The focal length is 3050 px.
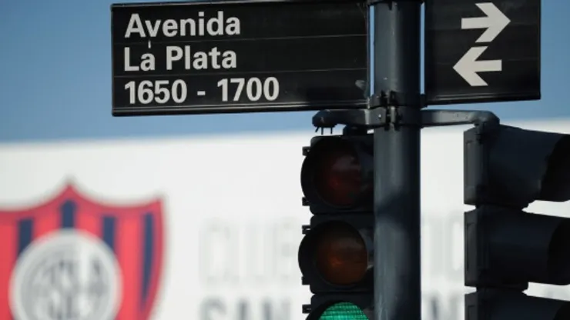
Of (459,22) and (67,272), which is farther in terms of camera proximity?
(67,272)

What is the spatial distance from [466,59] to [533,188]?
87 centimetres

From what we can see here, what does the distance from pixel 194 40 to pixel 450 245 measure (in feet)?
62.7

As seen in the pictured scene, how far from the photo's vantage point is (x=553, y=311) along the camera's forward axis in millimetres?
10570

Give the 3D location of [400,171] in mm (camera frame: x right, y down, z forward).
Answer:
(418, 43, 11023)

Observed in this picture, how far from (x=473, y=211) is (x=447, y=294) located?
20.4 meters

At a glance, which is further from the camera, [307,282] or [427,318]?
[427,318]

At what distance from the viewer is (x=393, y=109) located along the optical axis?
11.1 meters

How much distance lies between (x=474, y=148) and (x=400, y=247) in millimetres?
443

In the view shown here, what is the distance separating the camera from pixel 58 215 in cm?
3428

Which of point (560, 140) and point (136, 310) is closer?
point (560, 140)

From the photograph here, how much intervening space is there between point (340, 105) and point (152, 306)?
70.8ft

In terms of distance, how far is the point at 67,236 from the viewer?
112 ft

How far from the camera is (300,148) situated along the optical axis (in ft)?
105

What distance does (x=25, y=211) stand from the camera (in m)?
34.4

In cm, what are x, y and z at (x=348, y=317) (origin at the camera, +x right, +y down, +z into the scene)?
(23, 57, 1109)

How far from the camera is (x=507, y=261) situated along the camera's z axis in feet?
35.0

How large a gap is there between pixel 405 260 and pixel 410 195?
0.27 metres

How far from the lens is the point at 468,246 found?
1079cm

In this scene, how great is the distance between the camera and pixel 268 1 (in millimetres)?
12117

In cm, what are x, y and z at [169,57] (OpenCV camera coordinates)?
(-47, -41, 1226)
